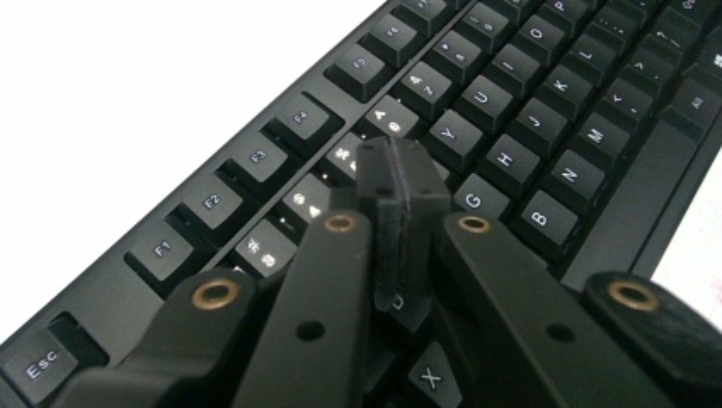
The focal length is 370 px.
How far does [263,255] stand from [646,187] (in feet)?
0.395

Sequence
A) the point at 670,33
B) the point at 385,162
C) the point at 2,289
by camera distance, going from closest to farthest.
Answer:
1. the point at 385,162
2. the point at 2,289
3. the point at 670,33

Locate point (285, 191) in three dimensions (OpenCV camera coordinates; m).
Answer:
(-0.023, -0.004, 0.111)

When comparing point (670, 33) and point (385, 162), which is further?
point (670, 33)

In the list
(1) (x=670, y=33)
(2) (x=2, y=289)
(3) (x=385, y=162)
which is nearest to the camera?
(3) (x=385, y=162)

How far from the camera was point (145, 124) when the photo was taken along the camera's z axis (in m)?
0.140

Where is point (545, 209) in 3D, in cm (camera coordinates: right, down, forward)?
(5.6, 0.2, 11.1)

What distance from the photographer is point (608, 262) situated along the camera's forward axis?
0.108 meters

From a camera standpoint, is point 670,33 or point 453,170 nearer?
point 453,170

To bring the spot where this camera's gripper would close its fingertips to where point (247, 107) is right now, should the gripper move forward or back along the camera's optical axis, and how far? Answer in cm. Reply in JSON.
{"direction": "forward", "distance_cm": 3.7}

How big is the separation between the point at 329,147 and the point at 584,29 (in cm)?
10.9

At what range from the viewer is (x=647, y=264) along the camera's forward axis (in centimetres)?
11.3

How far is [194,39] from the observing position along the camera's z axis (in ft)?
0.514

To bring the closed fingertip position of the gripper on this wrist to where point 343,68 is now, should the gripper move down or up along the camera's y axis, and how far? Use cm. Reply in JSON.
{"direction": "up", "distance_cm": 4.1}

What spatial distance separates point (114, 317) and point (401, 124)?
98mm

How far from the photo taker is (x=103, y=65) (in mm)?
150

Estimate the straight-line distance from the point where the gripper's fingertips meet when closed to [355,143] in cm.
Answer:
1.7

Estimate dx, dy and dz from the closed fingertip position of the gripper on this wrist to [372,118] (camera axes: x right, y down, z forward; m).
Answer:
(-0.001, -0.023, 0.011)

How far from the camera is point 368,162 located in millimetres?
95

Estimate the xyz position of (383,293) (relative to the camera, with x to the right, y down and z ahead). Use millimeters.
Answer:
(6, 22, 92)

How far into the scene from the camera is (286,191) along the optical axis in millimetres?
111

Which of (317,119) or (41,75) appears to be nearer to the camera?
(317,119)

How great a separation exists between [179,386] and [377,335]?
0.058 metres

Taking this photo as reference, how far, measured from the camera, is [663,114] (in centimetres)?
12.6

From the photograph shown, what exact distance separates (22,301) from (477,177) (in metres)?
0.147

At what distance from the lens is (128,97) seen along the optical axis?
0.145 meters

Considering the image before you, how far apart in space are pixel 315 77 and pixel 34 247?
11.0cm
